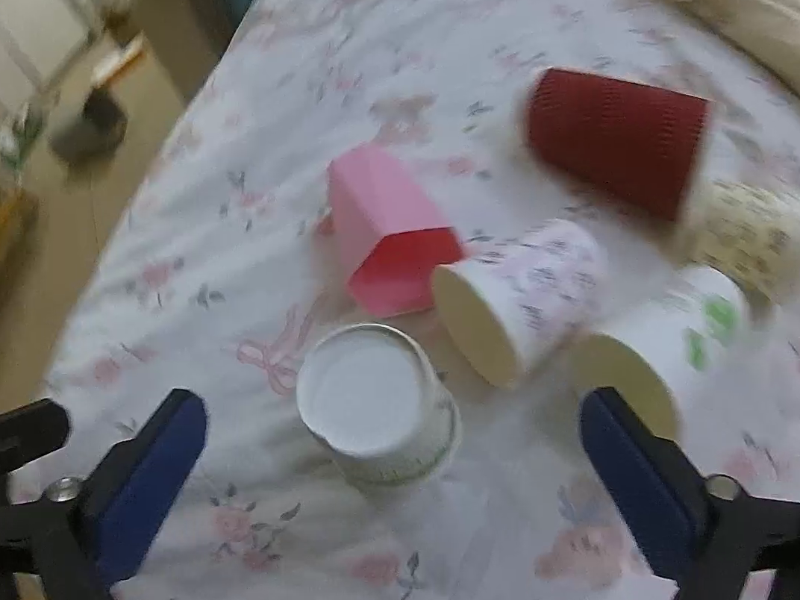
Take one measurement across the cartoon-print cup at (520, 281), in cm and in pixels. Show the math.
Physical size ≈ 5.6 cm
Opposite edges: (504, 242), (549, 352)
Size in pixels = sqrt((549 - 504)^2 + (352 - 242)^2) = 119 px
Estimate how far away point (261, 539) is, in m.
0.200
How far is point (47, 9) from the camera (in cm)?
165.5
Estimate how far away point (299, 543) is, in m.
0.199
